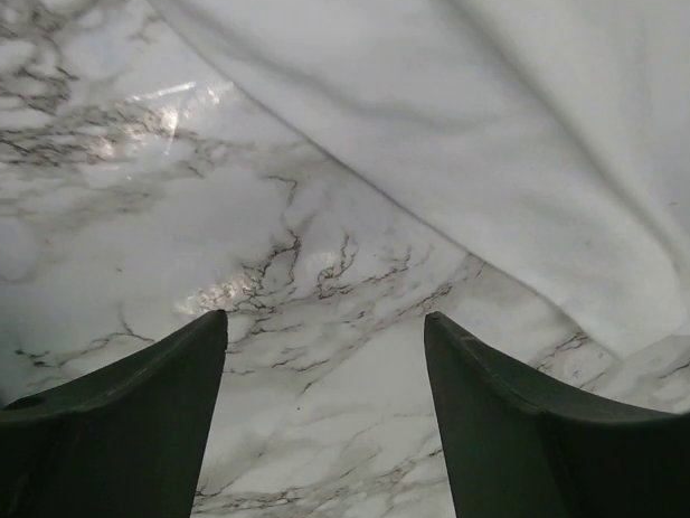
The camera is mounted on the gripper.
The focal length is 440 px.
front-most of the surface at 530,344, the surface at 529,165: surface at 529,165
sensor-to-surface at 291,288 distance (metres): 0.22
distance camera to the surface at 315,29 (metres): 0.18
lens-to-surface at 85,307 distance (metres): 0.21
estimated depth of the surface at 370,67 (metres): 0.18
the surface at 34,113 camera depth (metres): 0.18
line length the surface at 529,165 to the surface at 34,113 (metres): 0.22
